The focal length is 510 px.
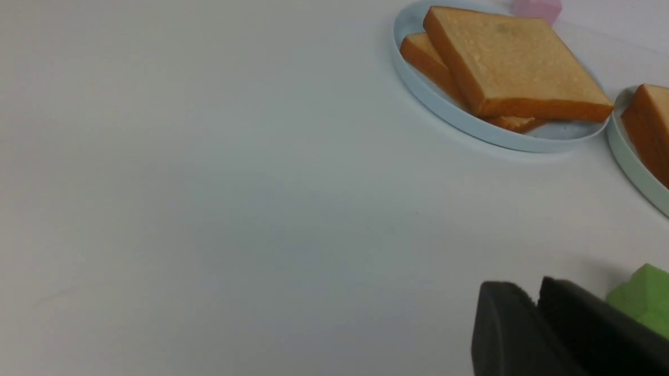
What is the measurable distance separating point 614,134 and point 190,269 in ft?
1.108

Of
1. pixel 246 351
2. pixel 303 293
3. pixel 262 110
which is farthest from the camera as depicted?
pixel 262 110

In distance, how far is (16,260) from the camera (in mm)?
220

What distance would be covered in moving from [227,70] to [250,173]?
0.318 feet

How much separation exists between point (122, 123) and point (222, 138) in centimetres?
5.6

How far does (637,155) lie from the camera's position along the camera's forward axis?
1.307 feet

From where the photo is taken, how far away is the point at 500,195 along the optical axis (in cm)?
33.3

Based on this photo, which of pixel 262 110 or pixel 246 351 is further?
pixel 262 110

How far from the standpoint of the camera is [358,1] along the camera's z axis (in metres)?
0.466

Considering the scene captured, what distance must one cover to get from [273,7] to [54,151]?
0.733 feet

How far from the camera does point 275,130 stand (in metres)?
0.319

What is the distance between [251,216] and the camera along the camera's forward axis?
26.9 cm

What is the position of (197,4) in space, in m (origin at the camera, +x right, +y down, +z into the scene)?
(-0.105, -0.141, 0.393)

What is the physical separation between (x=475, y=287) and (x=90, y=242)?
0.641 feet

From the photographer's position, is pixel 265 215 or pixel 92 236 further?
pixel 265 215

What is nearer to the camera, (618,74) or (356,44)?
(356,44)

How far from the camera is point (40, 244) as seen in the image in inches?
8.98

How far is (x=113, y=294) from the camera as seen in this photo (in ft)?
0.725

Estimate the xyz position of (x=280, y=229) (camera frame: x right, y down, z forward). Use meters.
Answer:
(-0.029, 0.022, 0.268)

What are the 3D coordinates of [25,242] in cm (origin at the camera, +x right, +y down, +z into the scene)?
(-13.8, 2.4, 22.7)

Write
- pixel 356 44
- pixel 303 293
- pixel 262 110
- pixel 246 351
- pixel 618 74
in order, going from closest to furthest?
pixel 246 351 → pixel 303 293 → pixel 262 110 → pixel 356 44 → pixel 618 74

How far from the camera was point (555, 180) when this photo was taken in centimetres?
35.9

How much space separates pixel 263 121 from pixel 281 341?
148 millimetres
